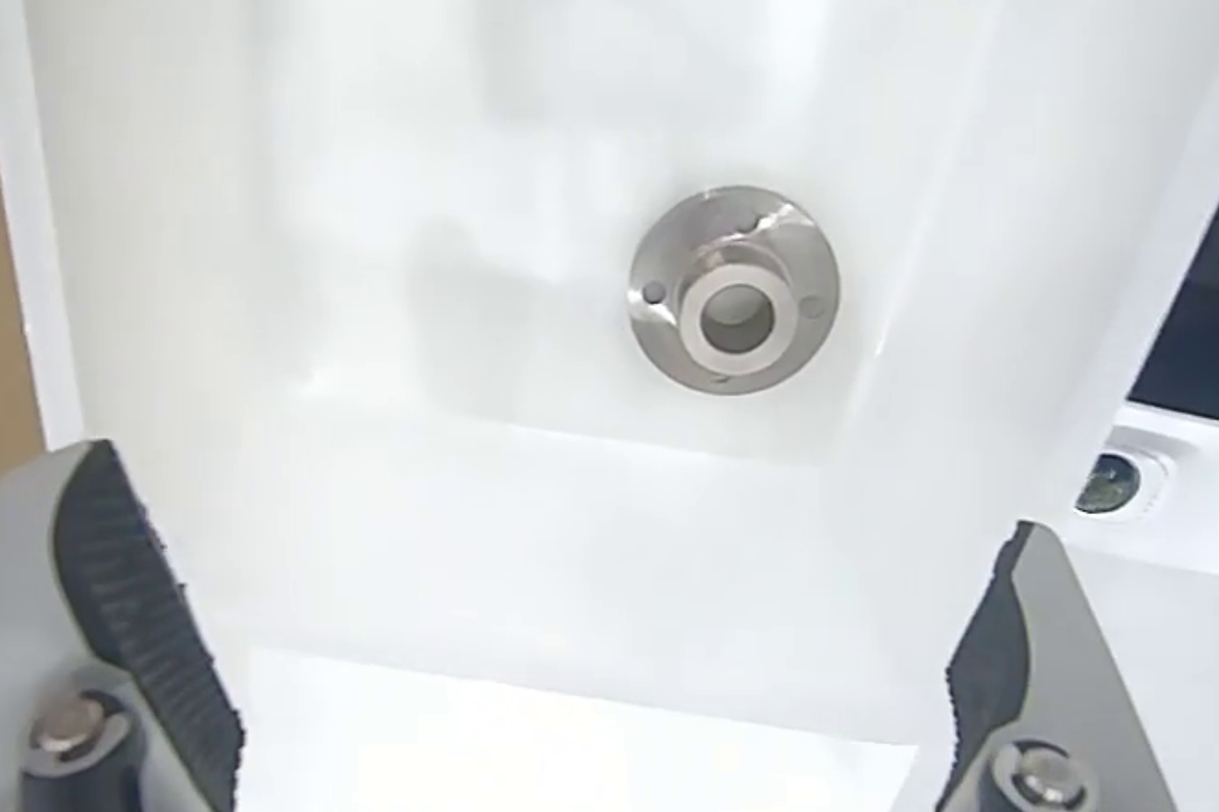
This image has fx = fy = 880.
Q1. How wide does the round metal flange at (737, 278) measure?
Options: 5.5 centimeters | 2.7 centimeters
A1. 5.5 centimeters

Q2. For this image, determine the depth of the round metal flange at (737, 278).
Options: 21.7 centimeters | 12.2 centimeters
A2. 21.7 centimeters

